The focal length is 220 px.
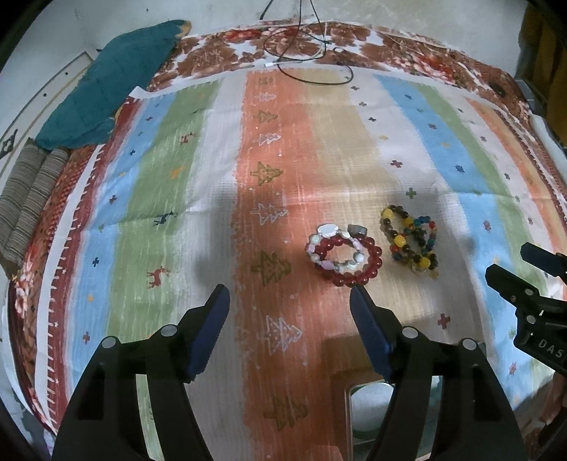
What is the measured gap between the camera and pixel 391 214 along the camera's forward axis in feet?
0.828

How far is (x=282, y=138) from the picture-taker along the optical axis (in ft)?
1.047

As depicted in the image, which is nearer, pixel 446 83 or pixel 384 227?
pixel 384 227

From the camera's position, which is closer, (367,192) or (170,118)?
(367,192)

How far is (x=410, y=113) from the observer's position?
14.03 inches

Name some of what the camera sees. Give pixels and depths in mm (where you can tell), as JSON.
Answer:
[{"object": "quilted teal pillow", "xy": [112, 92]}, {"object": "wide striped cloth", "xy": [332, 147], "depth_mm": 308}, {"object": "red bead bracelet", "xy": [352, 260]}, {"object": "white-and-pink stone bracelet", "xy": [332, 244]}, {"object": "brown-and-red floral sheet", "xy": [412, 56]}, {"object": "thin black cable", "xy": [324, 84]}]

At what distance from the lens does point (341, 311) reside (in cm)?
20.7

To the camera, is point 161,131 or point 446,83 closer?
point 161,131

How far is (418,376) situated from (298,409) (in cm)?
16.7

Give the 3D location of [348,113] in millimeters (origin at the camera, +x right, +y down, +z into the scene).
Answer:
(115, -210, 347)

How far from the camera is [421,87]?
1.393ft

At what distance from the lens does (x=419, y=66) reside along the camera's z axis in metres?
0.483

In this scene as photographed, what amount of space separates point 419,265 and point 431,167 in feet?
0.581

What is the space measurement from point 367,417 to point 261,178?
30.7 centimetres

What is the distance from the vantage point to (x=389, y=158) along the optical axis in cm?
29.5

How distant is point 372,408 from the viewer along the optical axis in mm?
153

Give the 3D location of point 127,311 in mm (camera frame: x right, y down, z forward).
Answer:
(-191, 97, 208)

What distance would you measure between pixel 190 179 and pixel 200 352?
268 mm
